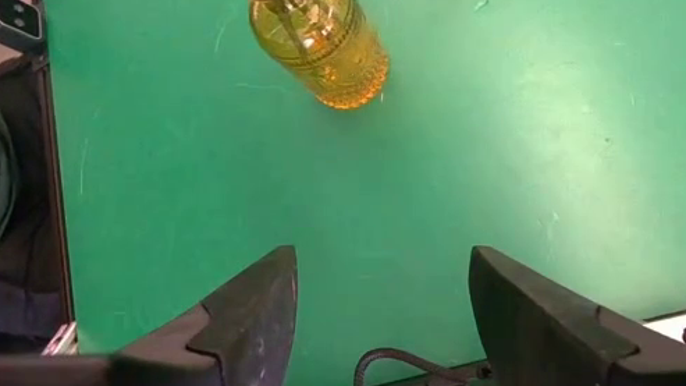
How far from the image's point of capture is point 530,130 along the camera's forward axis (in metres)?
0.301

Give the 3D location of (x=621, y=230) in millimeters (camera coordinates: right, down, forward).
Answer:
(168, 23, 269)

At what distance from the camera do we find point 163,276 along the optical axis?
391 mm

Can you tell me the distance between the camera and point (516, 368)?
83mm

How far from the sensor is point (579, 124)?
0.290m

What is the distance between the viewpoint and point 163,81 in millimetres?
440

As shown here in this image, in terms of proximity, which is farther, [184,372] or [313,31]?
[313,31]

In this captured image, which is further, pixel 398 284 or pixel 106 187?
pixel 106 187

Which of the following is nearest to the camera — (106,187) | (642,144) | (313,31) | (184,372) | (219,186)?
(184,372)

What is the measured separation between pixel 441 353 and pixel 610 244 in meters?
0.123

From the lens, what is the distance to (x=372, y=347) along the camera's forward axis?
31.0 cm

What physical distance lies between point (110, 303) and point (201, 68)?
0.761 ft

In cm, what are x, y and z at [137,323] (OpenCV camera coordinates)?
(-18.0, 11.4, 39.1)

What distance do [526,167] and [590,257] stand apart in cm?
6.7

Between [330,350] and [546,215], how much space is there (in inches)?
6.82

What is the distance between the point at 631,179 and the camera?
27.3 centimetres

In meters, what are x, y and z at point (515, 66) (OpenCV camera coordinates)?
(0.121, -0.089, 0.314)

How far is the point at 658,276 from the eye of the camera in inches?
10.13

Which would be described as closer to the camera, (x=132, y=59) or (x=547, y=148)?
(x=547, y=148)

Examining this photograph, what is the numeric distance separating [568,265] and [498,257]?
0.210 metres

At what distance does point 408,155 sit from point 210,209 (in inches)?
6.95

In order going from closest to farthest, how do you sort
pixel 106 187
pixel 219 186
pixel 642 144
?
pixel 642 144, pixel 219 186, pixel 106 187

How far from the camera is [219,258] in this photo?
1.224 ft
